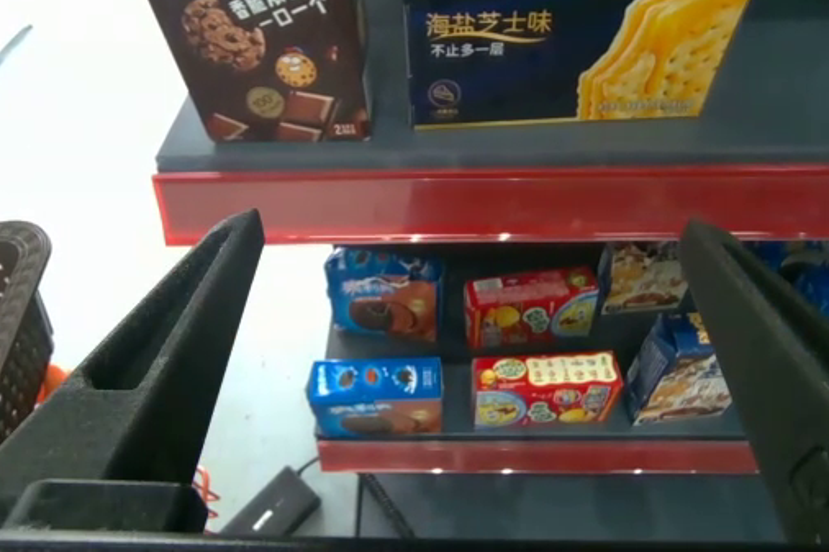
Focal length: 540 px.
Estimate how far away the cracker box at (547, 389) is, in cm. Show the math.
Actual size: about 14.6 cm
Opposite edges: (474, 393), (621, 385)
Size in pixels = sqrt((621 - 474)^2 + (393 - 385)^2) = 147 px
Distance = focal length * actual size / size in pixels = 540 * 14.6 / 147 = 53.6 cm
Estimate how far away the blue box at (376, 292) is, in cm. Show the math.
Actual size: about 13.0 cm
Opposite edges: (327, 287), (440, 300)
Size in pixels = sqrt((440 - 327)^2 + (300 - 287)^2) = 114 px
Distance = focal length * actual size / size in pixels = 540 * 13.0 / 114 = 61.6 cm
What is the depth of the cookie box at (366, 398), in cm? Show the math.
Actual size: about 13.0 cm
Opposite edges: (309, 400), (441, 396)
Size in pixels = sqrt((441 - 309)^2 + (400 - 396)^2) = 132 px
Distance = focal length * actual size / size in pixels = 540 * 13.0 / 132 = 53.2 cm
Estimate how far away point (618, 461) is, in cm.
59.0
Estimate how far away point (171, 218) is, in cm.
28.5
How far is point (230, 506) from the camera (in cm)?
100.9
